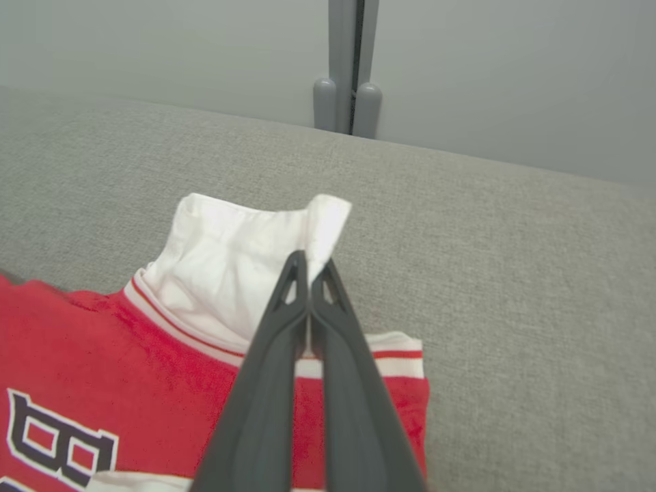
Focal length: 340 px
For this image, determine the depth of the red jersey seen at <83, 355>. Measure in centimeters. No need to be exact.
about 16 centimeters

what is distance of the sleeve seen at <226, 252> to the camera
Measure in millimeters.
about 146 millimeters

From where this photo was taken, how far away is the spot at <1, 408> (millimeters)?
about 151 millimeters

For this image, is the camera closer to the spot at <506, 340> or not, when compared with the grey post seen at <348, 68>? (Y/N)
Y

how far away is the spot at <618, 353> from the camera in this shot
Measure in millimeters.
about 179 millimeters

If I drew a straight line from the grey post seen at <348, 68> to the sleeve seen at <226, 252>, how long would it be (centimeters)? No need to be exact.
about 45 centimeters

